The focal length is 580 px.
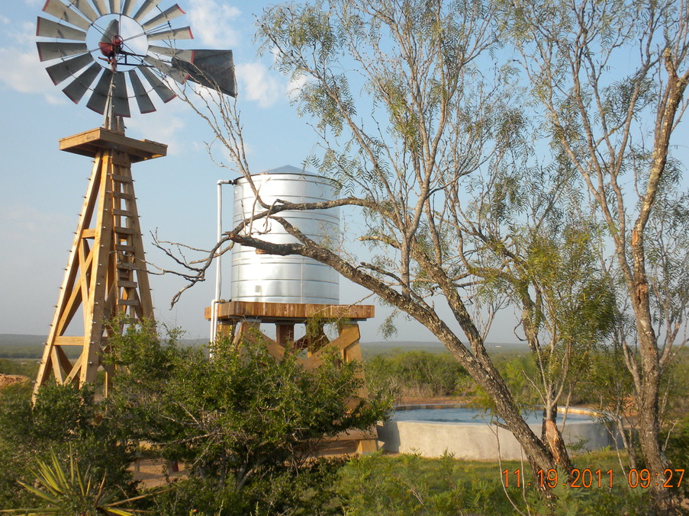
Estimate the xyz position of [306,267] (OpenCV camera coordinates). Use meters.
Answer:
(-0.59, 0.14, 9.04)

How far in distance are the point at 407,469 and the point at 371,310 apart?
4.88 meters

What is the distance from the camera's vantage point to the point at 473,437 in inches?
395

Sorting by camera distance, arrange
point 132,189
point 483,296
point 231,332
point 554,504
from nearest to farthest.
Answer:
point 554,504 → point 483,296 → point 231,332 → point 132,189

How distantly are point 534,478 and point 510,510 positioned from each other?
0.58 metres

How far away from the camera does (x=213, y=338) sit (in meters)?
8.47

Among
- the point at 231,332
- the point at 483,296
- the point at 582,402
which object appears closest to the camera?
the point at 483,296

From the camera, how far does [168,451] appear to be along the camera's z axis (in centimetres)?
496

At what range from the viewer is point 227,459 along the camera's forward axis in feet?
16.5

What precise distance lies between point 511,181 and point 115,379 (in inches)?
186

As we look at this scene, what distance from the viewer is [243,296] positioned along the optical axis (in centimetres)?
906

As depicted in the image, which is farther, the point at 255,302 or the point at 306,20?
the point at 255,302

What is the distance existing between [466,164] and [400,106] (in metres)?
0.93

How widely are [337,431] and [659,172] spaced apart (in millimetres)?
3670

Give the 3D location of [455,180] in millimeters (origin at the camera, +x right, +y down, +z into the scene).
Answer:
(1147, -801, 5959)

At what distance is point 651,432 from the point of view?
504cm

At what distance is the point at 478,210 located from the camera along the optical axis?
651 centimetres

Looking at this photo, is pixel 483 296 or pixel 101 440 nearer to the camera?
pixel 101 440

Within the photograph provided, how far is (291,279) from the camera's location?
29.4ft

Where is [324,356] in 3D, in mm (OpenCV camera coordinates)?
(-186, 929, 5502)

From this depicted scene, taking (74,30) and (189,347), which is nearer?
(189,347)

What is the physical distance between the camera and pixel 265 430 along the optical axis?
190 inches

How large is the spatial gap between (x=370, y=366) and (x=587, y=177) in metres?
6.69
